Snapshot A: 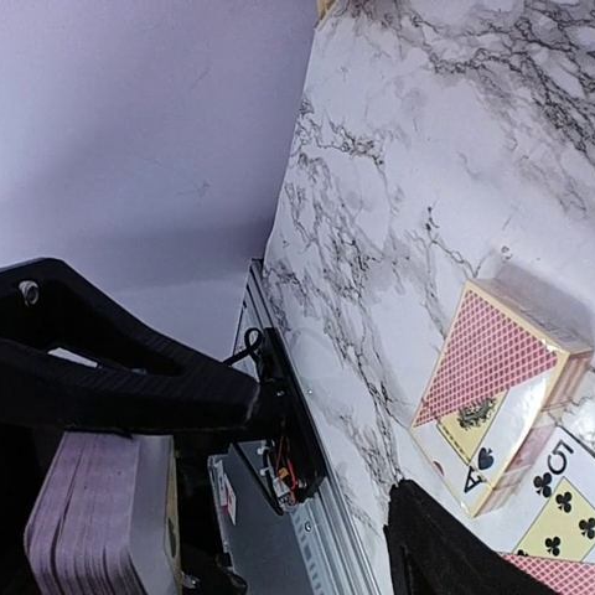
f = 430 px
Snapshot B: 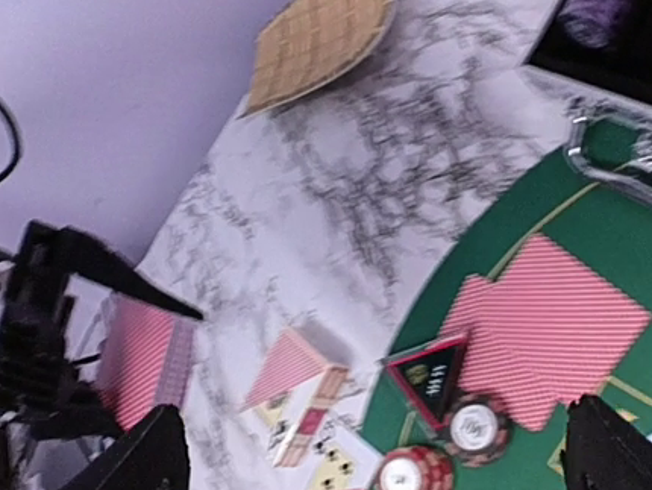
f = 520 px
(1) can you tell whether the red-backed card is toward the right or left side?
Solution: Right.
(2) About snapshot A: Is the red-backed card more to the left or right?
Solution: Right.
